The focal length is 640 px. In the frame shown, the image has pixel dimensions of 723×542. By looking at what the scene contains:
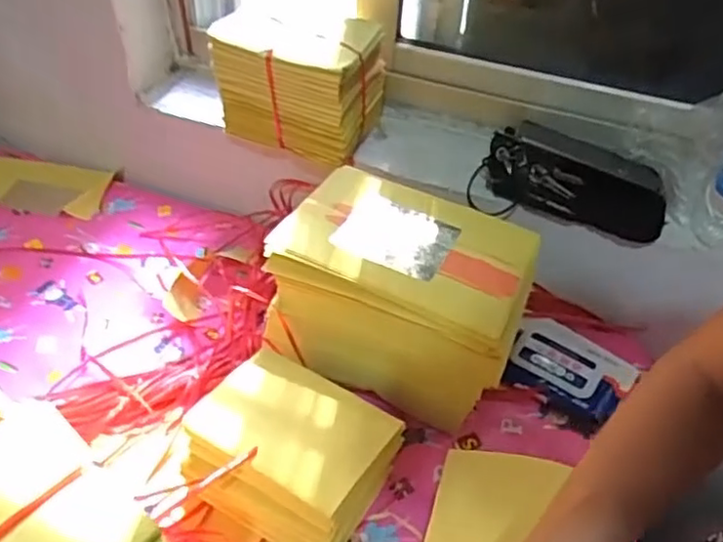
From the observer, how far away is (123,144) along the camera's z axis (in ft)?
3.18

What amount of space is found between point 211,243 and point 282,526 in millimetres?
433

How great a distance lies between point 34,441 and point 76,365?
36.3cm

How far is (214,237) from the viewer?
2.878 feet

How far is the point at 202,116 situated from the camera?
0.85m

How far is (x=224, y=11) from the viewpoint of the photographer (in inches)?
39.75

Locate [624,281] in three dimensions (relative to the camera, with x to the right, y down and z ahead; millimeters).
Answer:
(299, 12, 725)

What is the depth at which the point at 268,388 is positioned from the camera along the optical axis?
59.1 cm

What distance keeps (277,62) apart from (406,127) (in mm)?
201

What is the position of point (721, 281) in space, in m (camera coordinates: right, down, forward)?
(0.394, 0.012, 0.697)

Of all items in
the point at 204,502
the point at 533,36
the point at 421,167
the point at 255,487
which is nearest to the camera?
the point at 255,487

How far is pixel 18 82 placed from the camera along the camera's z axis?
36.60 inches

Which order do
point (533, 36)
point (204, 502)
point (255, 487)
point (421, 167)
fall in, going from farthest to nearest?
1. point (533, 36)
2. point (421, 167)
3. point (204, 502)
4. point (255, 487)

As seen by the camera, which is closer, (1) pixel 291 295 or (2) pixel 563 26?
(1) pixel 291 295

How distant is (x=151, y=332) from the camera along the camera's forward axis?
2.473 ft

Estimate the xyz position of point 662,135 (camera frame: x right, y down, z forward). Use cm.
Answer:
(32.8, -14.8, 69.8)

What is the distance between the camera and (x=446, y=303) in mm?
578

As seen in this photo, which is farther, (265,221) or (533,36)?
(533,36)

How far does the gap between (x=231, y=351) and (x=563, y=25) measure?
101.4 centimetres

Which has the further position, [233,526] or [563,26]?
[563,26]

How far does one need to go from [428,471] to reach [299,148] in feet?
1.31

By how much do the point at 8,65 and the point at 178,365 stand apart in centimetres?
52.9

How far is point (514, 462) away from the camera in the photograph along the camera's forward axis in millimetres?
554
